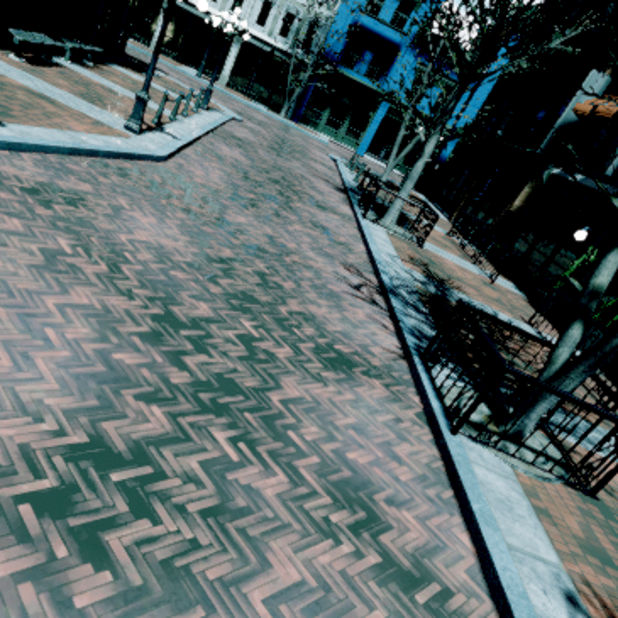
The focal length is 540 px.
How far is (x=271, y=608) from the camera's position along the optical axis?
328 cm

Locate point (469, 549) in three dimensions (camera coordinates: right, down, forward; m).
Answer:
(1.46, 2.22, 4.94)

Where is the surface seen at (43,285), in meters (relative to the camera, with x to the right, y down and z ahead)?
(-2.76, -0.24, 5.39)

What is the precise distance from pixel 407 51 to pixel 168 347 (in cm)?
3691

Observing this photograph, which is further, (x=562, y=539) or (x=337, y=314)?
(x=337, y=314)

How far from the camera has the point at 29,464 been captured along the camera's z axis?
10.9 feet

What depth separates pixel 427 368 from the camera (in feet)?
26.2

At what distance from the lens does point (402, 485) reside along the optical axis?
17.5 feet

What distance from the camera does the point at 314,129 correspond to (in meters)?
39.3

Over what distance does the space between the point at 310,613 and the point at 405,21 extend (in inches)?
1565

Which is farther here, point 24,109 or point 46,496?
point 24,109

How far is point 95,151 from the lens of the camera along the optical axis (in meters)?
10.2

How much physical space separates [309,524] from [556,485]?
3981 millimetres

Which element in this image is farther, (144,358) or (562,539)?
(562,539)

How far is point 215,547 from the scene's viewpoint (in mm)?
3489

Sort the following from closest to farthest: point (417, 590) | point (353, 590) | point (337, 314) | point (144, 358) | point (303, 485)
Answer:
point (353, 590) → point (417, 590) → point (303, 485) → point (144, 358) → point (337, 314)

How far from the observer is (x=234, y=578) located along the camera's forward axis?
3344 mm

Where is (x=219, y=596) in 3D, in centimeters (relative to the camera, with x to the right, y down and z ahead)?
(-56, 181, 316)

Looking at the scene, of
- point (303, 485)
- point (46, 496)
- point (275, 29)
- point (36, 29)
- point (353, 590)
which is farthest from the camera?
point (275, 29)

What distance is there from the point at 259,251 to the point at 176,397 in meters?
5.44

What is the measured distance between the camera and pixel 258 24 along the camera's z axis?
37.5m

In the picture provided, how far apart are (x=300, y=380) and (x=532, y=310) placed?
1234 centimetres

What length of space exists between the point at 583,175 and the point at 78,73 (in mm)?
16584
